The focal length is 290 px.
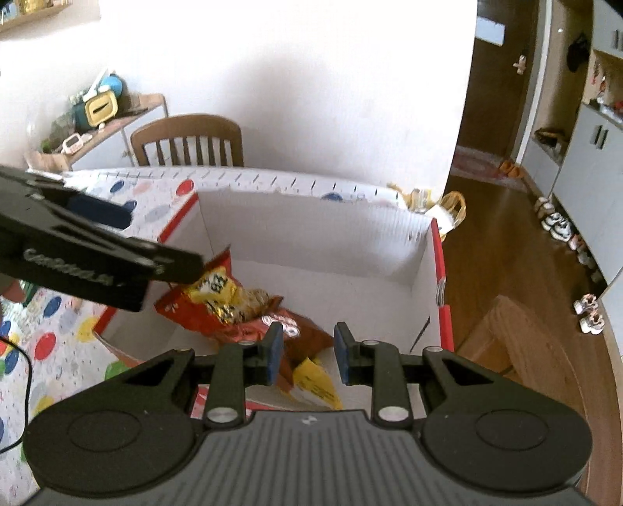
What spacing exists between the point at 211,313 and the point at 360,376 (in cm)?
20.3

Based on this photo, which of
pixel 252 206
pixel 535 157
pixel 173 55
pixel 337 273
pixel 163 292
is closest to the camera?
pixel 163 292

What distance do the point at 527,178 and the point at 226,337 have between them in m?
2.818

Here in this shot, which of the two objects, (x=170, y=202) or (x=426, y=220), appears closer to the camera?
(x=426, y=220)

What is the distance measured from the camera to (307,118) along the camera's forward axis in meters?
1.068

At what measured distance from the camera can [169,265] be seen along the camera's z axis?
122mm

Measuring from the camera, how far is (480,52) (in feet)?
5.478

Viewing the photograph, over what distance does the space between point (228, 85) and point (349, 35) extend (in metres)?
0.523

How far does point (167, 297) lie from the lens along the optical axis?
0.257m

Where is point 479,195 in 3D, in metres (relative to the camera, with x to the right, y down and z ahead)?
(1.275, -0.481, 1.863)

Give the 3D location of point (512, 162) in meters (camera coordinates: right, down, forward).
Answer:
(1.932, -0.929, 2.148)

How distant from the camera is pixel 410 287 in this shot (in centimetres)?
34.8

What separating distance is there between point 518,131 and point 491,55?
0.759 meters

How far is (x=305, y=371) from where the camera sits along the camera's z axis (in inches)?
9.07

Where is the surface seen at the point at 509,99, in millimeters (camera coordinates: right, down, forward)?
(1823, -1458, 1877)

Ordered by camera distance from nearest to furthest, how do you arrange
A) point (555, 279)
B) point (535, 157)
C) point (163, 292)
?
point (163, 292) → point (555, 279) → point (535, 157)

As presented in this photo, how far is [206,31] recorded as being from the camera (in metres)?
0.837

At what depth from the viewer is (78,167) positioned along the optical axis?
712mm

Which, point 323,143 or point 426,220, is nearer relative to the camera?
point 426,220

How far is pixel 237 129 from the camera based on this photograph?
0.750 metres

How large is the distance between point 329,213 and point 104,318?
24.6 cm

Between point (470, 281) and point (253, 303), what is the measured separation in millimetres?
1341

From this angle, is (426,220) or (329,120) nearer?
(426,220)
